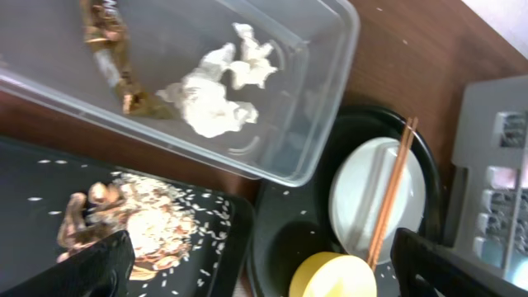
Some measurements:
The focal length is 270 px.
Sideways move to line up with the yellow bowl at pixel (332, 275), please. Maybe 86 mm right.
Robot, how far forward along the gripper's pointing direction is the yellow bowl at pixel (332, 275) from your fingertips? Something like 159 mm.
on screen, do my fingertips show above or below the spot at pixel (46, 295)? In the picture, the fingertips are above the spot at pixel (46, 295).
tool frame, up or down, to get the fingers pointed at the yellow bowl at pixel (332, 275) It's down.
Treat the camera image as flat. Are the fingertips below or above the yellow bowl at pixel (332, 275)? In the camera image, the fingertips are above the yellow bowl at pixel (332, 275).
